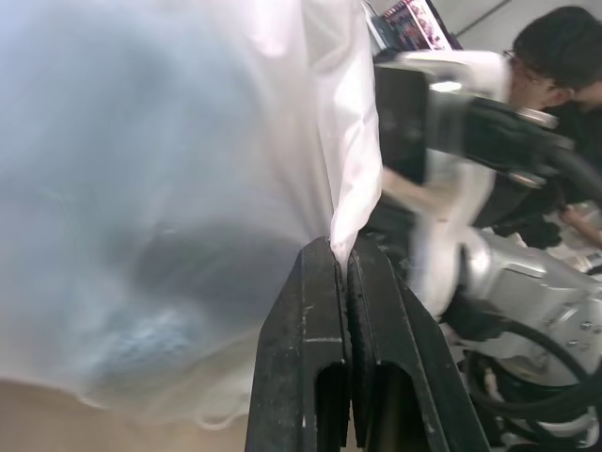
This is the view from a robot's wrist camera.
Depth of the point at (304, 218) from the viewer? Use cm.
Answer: The distance between the lens and the point at (304, 218) is 10.2 cm.
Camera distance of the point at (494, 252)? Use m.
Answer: The distance from the camera to the point at (494, 252) is 0.209 m.
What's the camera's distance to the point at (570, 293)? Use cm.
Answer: The point at (570, 293) sits 21.2 cm from the camera.
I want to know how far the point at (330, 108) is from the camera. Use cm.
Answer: In this image, the depth of the point at (330, 108) is roughly 8.9 cm.
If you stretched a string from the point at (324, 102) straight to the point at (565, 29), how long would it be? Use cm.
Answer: As the crow flies, the point at (324, 102) to the point at (565, 29) is 113.4 cm.
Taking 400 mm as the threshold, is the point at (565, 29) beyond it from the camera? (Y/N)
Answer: Y
